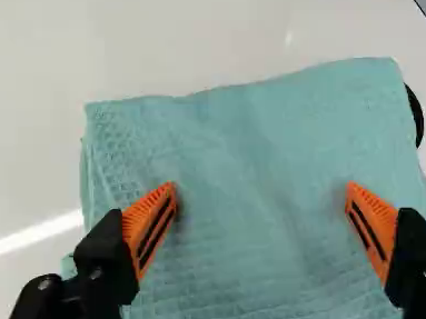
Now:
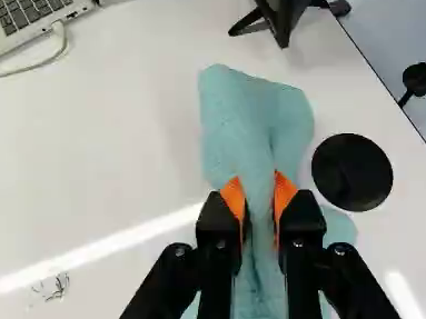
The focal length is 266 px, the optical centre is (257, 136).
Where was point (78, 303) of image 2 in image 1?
out of view
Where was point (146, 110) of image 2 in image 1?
[78, 33]
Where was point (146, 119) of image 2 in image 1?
[78, 45]
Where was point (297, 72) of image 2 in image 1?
out of view
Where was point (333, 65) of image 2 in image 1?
out of view
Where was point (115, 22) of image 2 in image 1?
out of view
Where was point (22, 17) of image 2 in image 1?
out of view
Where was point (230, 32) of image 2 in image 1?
out of view
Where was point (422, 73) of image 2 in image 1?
out of view
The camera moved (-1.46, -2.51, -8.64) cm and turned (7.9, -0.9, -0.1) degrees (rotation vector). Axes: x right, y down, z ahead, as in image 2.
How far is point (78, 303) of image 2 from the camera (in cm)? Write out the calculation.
In image 1: out of view, so can't triangulate
Depth ≈ 24.7 cm
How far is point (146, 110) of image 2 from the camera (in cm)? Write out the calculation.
In image 1: (78, 33)
Lens distortion: small
Corrected for the turn = (78, 33) rotated by (-7.9, 0.9, 0.1) degrees = (91, 74)
Parallax in x = 91 - 146 = -55 px
Pixels from centre = 91 - 257 = -166 px
Depth = (focal length × move right - pixels from centre × move ahead) / parallax = (266 × (-1.46) - (-166) × (-8.64)) / (-55) = (-388.36 - 1434.24) / (-55) = -1822.6 / (-55) = 33.1 cm
